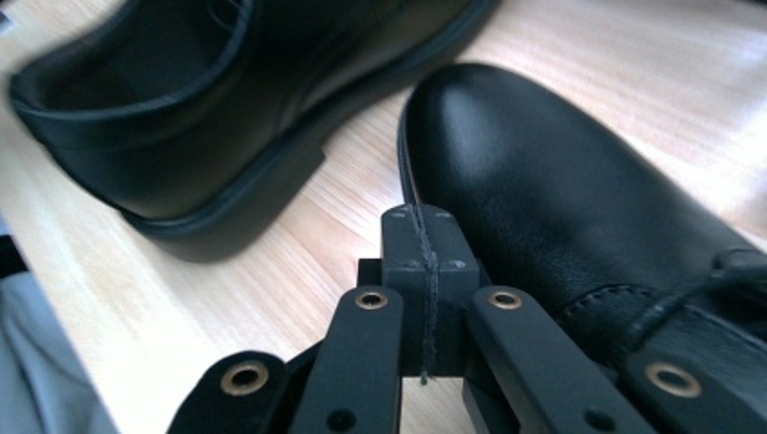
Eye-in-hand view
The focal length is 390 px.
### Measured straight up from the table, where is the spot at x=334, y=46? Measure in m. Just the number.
0.060

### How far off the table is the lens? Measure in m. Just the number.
0.172

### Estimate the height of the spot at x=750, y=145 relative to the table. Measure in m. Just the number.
0.000

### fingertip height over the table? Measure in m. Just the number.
0.068

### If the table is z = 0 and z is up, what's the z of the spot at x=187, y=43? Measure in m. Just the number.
0.057

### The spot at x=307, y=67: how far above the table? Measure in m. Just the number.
0.060

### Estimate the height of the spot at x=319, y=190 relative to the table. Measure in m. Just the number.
0.000

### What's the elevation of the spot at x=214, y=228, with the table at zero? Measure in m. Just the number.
0.028

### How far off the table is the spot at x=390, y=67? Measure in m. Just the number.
0.022

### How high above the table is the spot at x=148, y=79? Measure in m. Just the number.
0.057

